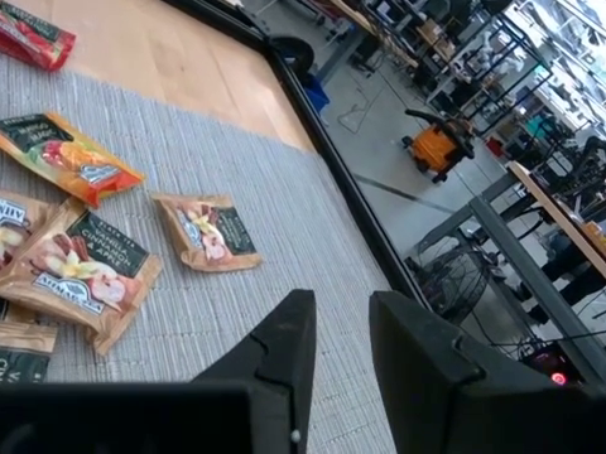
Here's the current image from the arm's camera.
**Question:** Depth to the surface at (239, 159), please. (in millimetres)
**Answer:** 390 millimetres

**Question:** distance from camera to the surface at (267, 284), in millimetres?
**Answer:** 308 millimetres

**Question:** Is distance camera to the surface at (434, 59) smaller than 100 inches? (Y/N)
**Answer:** N

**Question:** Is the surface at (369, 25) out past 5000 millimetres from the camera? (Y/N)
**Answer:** N

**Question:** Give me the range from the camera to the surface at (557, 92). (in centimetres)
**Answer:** 439.1 centimetres

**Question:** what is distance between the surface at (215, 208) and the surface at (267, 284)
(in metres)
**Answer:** 0.070 metres

